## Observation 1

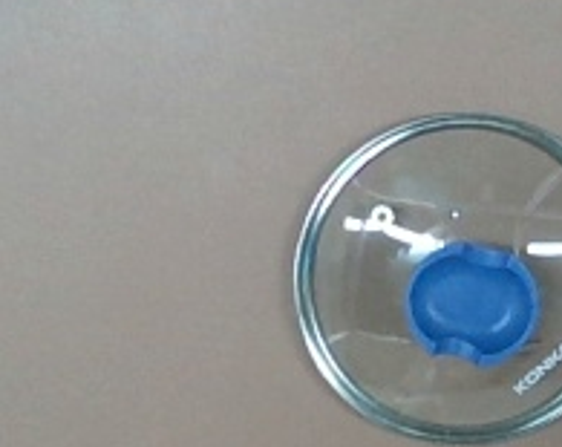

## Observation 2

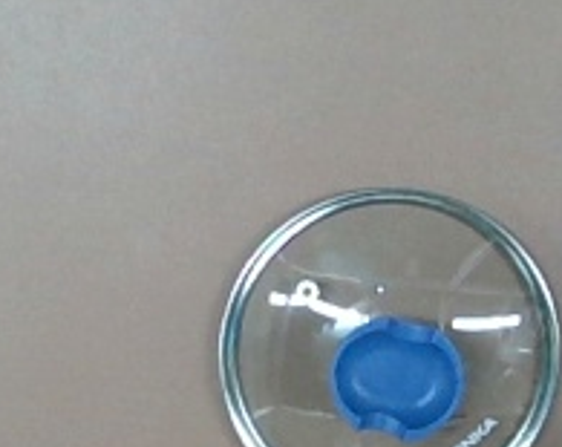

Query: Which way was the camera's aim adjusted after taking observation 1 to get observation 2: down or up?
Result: up
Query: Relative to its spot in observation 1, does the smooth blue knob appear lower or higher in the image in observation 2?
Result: lower
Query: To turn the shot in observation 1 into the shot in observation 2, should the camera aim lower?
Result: no
